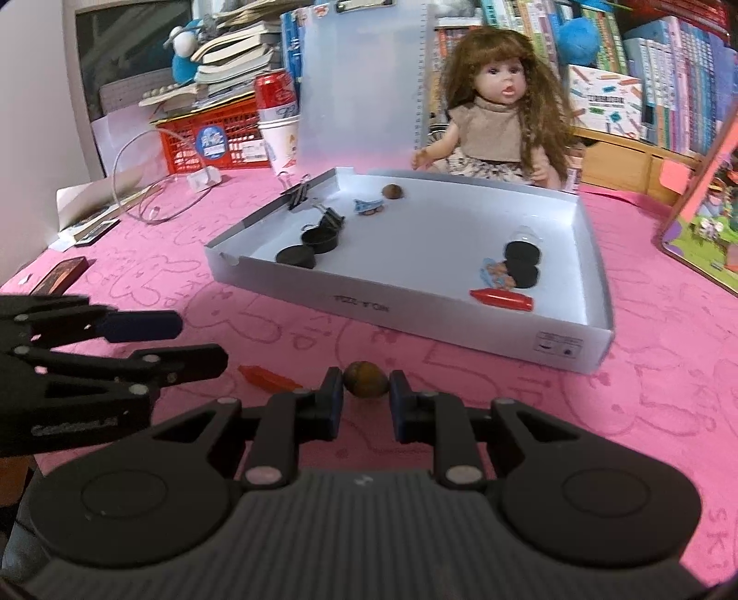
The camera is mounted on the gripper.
Guess how far the surface at 636,185 is from the lens. Use cm.
37.2 cm.
Find the distance between the surface at 289,183 and the camera. Use cm.
50.5 cm.
Compare the depth of the surface at 121,137 and the surface at 476,207. Which is farther?
The surface at 121,137.
distance camera the surface at 586,195
Use cm.
40.0 cm.
Looking at this photo, what's the depth of the surface at 388,75 in cm?
42.9 cm.
Distance of the surface at 362,69 from the lens in cm?
44.1 cm.
Give the 3D distance separating the surface at 121,137 and the surface at 636,185. Use cm.
101.8 cm.
